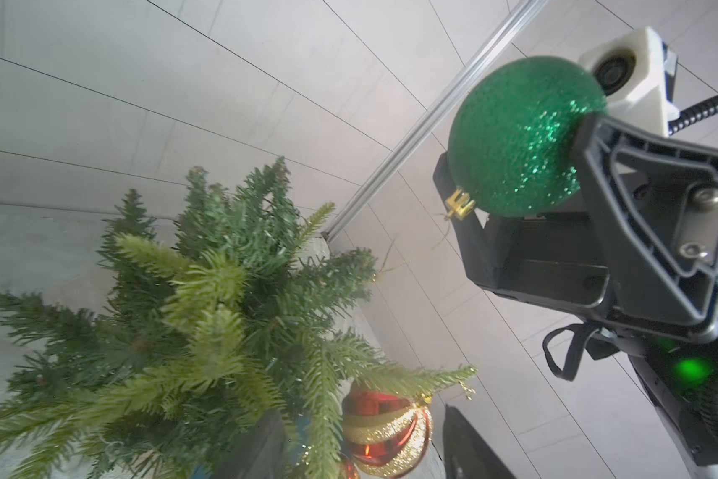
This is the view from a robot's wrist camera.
Are you pointing at the green ornament at pixel [520, 116] closely enough that the miss is under 5 centimetres? True or false?
false
